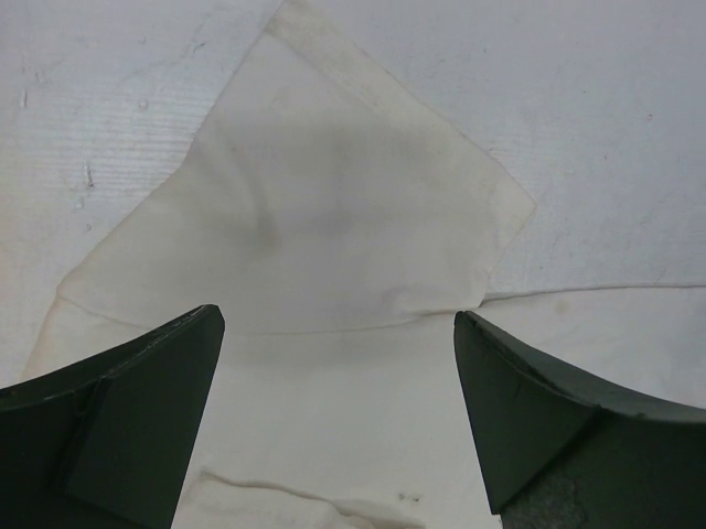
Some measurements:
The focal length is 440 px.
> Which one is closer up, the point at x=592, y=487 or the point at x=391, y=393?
point at x=592, y=487
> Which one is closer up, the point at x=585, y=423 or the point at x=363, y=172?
point at x=585, y=423
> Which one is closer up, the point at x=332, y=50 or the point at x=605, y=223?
point at x=332, y=50
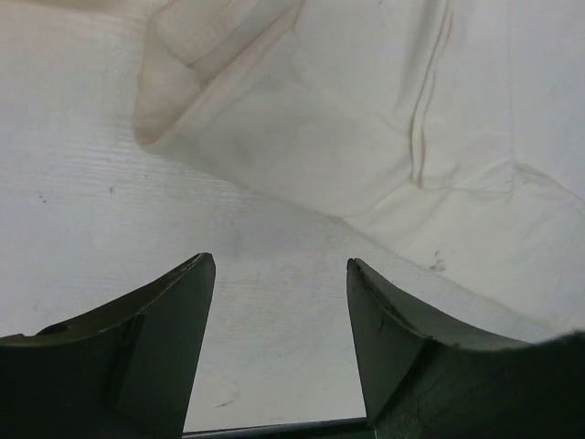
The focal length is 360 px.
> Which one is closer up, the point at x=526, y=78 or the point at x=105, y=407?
point at x=105, y=407
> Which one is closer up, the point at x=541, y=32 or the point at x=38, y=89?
point at x=38, y=89
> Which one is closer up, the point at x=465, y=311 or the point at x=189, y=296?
point at x=189, y=296
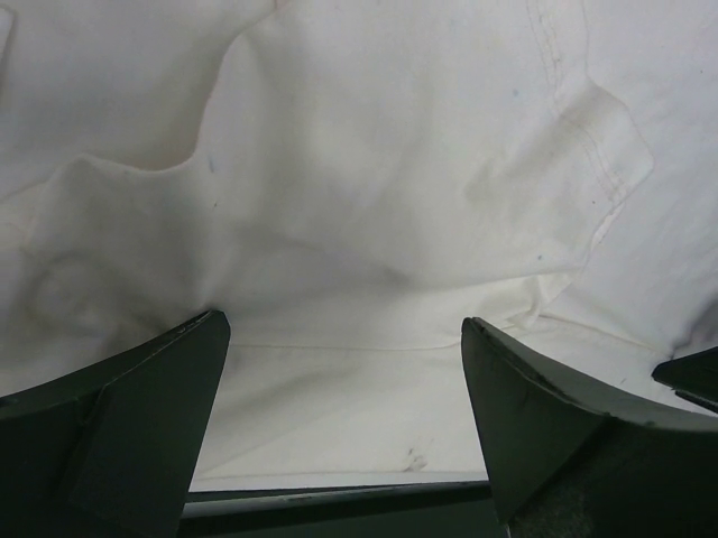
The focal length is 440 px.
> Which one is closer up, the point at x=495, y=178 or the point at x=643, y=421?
point at x=643, y=421
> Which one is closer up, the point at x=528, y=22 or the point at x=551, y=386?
point at x=551, y=386
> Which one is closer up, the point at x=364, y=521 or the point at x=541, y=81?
point at x=541, y=81
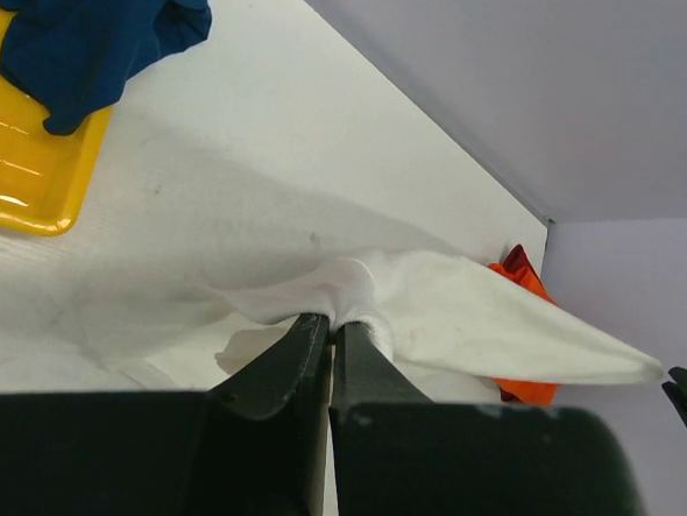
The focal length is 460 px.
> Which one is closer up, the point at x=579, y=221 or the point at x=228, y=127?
point at x=228, y=127
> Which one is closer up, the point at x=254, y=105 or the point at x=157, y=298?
point at x=157, y=298
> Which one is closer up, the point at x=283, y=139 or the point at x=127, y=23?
point at x=127, y=23
